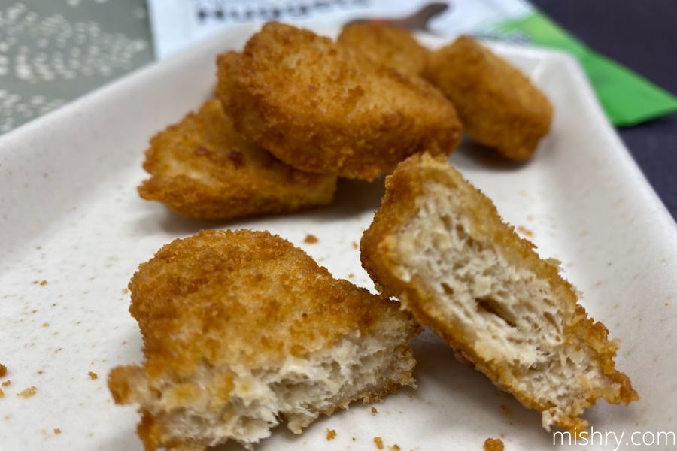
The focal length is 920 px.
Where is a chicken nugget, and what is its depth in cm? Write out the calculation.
Position in the image: (489, 295)
Edge pixels: (387, 177), (615, 403)
Span in the image = sqrt((615 - 387)^2 + (403 - 177)^2) = 321 px
Actual span: about 4.1 cm
Distance = focal length * actual span / span in the image = 920 * 4.1 / 321 = 11.8 cm
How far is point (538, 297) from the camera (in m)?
0.119
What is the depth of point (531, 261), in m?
0.120
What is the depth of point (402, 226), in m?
0.114
